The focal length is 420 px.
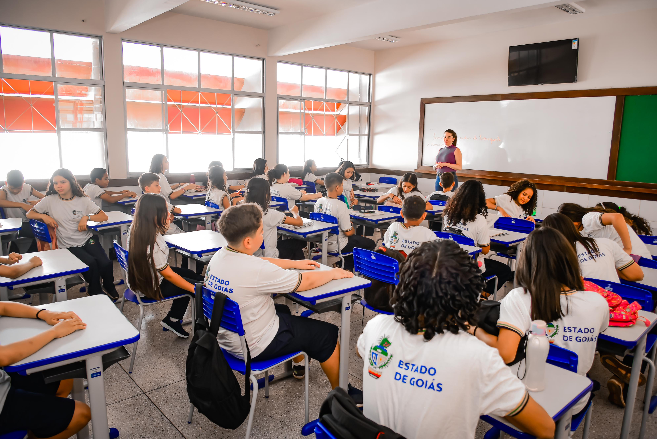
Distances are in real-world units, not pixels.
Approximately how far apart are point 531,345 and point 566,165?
6312 millimetres

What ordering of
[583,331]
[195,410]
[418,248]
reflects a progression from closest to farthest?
1. [418,248]
2. [583,331]
3. [195,410]

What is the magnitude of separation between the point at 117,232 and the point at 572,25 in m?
7.06

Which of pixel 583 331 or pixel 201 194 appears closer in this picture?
pixel 583 331

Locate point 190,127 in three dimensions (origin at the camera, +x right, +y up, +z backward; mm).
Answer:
(-2332, 1552, -7013)

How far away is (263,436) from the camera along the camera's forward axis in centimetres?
212

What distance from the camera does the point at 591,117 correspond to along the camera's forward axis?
20.7 ft

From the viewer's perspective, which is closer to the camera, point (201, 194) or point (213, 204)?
point (213, 204)

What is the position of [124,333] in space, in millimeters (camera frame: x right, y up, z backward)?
(-841, -467, -1713)

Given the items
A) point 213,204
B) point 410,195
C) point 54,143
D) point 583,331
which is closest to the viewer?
point 583,331

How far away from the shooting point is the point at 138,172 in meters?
6.51

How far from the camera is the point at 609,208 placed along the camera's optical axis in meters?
3.12

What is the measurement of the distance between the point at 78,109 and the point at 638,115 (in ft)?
26.1

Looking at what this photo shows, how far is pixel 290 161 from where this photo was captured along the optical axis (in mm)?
8418

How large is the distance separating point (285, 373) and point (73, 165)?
502 centimetres

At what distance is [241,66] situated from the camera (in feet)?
24.5

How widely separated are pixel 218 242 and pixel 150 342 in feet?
2.89

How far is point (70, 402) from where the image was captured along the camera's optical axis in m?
1.67

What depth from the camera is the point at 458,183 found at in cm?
755

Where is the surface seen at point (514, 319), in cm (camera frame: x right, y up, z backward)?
(71, -38, -160)

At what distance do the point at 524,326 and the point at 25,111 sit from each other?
6.42 metres

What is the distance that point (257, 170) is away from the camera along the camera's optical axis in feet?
21.8

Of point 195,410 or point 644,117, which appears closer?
point 195,410
